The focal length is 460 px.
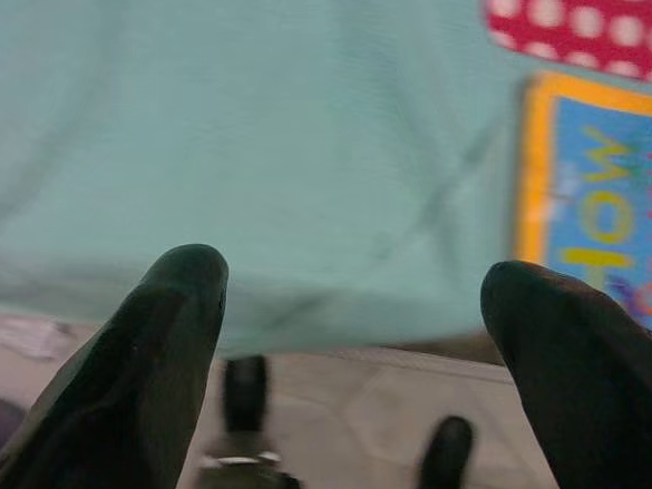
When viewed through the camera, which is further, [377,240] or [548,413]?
[377,240]

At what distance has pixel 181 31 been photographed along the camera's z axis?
0.702ft

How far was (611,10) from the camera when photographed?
251mm

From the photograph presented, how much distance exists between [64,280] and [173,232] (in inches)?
2.00

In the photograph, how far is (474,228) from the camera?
8.65 inches

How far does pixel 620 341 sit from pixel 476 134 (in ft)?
0.594

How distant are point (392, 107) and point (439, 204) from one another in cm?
5.3

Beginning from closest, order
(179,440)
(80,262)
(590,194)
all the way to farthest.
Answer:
(179,440), (80,262), (590,194)

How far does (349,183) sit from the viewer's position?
21.7cm

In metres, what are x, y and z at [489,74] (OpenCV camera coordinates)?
(0.086, -0.089, 0.235)

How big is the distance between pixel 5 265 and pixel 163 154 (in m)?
0.082

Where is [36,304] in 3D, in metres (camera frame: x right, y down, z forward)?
(-0.127, 0.026, 0.199)

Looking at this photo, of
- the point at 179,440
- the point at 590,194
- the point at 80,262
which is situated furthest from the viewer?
the point at 590,194

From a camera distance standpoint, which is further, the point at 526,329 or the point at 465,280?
the point at 465,280

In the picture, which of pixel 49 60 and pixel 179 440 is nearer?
pixel 179 440

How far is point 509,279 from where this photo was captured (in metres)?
0.091

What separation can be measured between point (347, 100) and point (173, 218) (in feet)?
0.328

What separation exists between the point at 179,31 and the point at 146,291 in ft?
0.592

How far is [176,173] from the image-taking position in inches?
8.20

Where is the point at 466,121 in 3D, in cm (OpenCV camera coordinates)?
(7.1, -6.2, 22.9)

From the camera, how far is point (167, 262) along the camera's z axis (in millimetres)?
89

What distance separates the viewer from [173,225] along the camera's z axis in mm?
206

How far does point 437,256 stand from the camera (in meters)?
0.216
